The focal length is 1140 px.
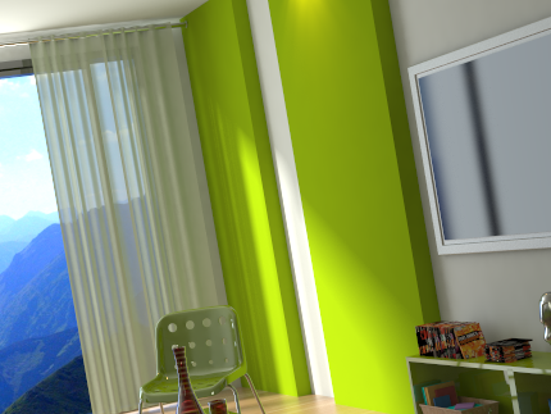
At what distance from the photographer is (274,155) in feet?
23.8

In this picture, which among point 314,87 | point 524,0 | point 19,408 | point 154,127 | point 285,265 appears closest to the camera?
point 524,0

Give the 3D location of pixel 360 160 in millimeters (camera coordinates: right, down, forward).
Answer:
(444, -241, 6127)

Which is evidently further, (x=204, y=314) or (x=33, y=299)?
(x=33, y=299)

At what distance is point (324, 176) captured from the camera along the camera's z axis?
6.50 metres

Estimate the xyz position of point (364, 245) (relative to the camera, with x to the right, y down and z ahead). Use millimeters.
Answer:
(474, 210, 6220)

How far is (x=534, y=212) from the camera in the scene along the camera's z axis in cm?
503

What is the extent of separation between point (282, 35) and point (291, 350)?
1986 mm

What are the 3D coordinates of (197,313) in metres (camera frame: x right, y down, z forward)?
(-0.40, 0.55, 5.90)

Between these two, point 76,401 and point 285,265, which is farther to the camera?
point 76,401

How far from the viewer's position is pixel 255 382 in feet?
25.7

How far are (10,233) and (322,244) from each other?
757 cm

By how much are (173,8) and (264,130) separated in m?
1.08

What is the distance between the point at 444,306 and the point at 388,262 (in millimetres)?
390

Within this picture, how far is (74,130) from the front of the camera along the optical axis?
7571 millimetres

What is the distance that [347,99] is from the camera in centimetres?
615

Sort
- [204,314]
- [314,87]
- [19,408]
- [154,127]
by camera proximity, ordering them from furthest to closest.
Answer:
[19,408]
[154,127]
[314,87]
[204,314]

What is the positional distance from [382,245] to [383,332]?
1.59 feet

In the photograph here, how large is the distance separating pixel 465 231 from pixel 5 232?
8.91 meters

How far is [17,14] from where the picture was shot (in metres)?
6.86

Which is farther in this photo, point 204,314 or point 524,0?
point 204,314

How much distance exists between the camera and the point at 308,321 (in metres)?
7.19

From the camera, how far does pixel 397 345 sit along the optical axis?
6.06 metres
